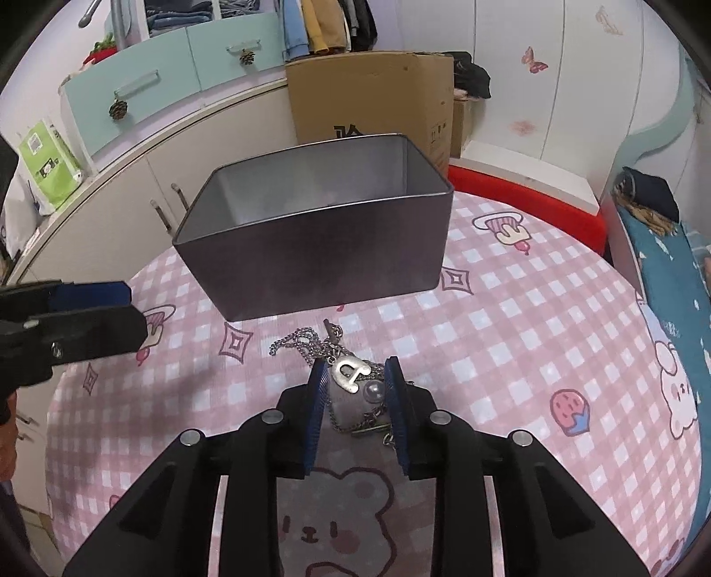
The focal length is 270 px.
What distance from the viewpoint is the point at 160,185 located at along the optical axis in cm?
50.1

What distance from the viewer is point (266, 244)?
0.12m

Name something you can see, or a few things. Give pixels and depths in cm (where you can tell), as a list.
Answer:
- tin [320,262]: 13.6 cm
- silver chain necklace [310,344]

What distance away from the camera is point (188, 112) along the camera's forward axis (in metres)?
0.54

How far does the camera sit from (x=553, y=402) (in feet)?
0.37

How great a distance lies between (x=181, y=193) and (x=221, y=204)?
1.794ft

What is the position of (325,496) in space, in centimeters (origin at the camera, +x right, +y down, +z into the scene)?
(-1.5, 9.0, 10.0)

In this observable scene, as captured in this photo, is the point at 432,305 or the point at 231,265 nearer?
the point at 231,265

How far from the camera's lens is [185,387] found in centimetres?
13.8

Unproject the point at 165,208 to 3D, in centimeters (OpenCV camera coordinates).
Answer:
(-48.1, -22.3, 54.0)

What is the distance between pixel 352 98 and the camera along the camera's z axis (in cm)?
60.6

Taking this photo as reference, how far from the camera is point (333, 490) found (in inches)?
4.00

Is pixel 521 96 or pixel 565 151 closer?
pixel 521 96

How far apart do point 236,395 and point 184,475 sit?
0.09 metres

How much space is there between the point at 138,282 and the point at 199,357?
0.13 metres

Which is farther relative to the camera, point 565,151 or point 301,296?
point 565,151

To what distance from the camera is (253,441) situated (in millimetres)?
63

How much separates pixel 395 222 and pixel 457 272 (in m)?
0.07
